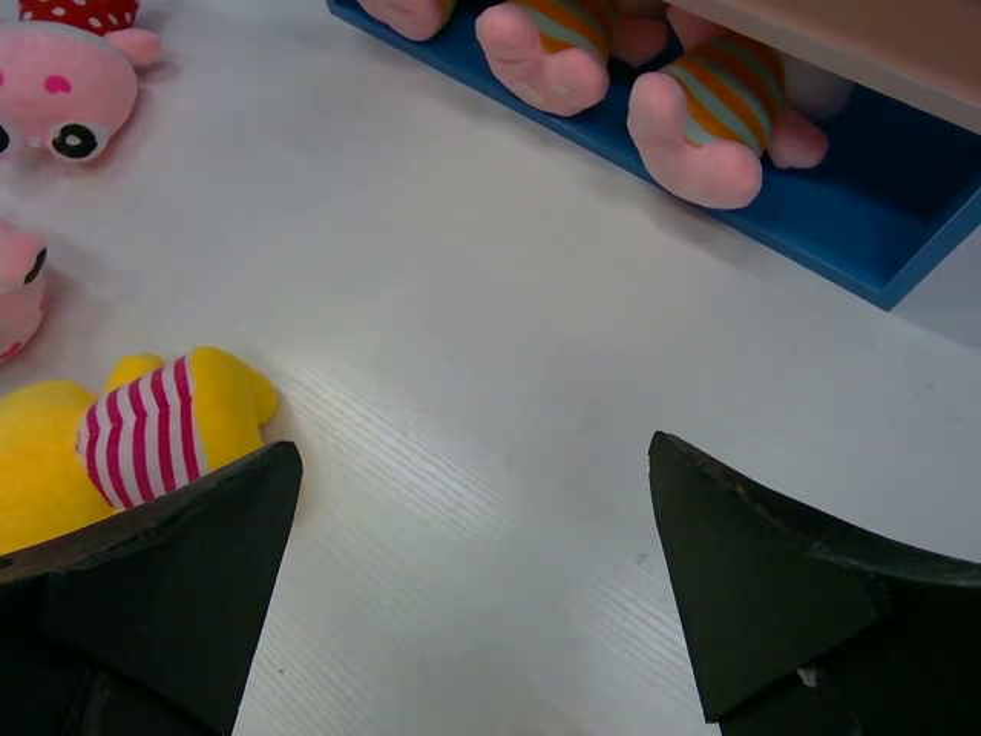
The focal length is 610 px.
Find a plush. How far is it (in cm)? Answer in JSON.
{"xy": [86, 456], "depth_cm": 29.5}
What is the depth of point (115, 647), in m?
0.078
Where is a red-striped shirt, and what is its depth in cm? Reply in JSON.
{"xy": [141, 451], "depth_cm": 29.3}
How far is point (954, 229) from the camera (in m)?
0.303
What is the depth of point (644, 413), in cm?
35.9
